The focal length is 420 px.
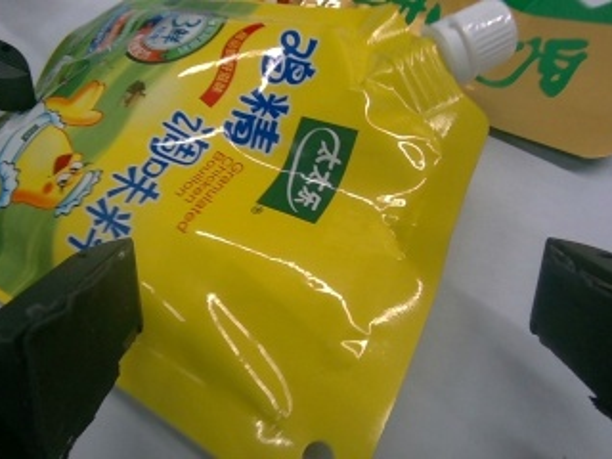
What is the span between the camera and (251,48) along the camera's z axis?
0.145 metres

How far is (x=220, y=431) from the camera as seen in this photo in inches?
4.03

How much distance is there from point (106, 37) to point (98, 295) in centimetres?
13.9

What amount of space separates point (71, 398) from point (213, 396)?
47 mm

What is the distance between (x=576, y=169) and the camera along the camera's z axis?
5.19 inches

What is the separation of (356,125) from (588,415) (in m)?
0.097

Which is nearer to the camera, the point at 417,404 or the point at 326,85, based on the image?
the point at 417,404

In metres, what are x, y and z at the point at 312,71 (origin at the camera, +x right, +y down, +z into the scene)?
(0.002, -0.052, 0.136)

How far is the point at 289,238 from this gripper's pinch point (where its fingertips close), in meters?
0.013

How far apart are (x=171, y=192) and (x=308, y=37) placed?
7.0cm

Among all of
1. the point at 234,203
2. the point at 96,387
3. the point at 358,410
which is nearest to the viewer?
the point at 96,387

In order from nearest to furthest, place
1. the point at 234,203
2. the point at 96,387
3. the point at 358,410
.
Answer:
the point at 96,387, the point at 358,410, the point at 234,203

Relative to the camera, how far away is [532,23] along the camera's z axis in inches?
6.18

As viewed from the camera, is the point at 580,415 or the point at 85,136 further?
the point at 85,136

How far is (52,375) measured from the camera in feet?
0.195

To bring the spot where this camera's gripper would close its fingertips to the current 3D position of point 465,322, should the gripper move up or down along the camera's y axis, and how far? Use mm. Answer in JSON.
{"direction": "down", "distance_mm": 19}

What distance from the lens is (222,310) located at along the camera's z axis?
0.109m

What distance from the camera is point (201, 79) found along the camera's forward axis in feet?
0.474

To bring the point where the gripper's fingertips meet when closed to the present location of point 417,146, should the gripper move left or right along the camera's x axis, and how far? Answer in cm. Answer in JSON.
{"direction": "right", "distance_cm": 2.6}

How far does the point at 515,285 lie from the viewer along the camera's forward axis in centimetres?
11.8

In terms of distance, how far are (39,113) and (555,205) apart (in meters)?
0.179

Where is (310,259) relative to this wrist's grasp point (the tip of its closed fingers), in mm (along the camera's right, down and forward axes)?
(-6, 2, 2)

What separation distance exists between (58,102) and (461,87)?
14.8 centimetres

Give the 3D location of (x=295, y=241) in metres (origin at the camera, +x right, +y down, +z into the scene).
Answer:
(-0.003, 0.003, 0.117)

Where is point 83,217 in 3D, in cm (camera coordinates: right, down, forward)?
(-6.8, -0.4, 12.5)

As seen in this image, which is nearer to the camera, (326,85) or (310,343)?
(310,343)

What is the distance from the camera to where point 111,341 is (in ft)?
0.249
